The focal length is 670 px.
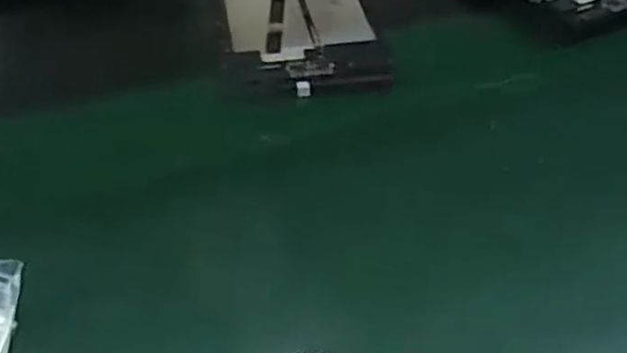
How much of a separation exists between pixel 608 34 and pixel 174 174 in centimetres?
44.7

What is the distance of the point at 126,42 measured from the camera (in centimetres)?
108.1

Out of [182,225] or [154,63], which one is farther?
[154,63]

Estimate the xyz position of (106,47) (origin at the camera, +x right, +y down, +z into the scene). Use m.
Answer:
(-0.333, -0.208, 1.077)

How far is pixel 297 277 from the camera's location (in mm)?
733

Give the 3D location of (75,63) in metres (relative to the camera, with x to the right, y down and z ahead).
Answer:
(-0.380, -0.181, 1.066)

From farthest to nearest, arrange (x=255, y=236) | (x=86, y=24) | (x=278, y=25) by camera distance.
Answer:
(x=86, y=24)
(x=255, y=236)
(x=278, y=25)

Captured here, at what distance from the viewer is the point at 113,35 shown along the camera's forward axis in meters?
1.074

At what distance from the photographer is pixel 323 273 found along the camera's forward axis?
734 millimetres

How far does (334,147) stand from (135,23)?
52.0 centimetres

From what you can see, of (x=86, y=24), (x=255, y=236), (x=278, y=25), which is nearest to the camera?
(x=278, y=25)

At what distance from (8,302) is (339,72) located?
1.070 ft

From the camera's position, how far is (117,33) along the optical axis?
1075 millimetres

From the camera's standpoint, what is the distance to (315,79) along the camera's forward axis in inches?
22.58

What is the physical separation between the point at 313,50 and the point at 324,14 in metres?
0.065

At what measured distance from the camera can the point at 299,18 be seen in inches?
25.20

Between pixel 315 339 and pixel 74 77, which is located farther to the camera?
pixel 74 77

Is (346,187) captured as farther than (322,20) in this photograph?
Yes

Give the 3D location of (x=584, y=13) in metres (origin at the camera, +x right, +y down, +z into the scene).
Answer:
(0.257, -0.155, 0.645)

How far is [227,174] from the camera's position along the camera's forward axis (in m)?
0.705

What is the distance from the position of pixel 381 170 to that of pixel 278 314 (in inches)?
7.57

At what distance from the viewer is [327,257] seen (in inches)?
28.89

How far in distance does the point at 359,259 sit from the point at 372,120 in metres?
0.152
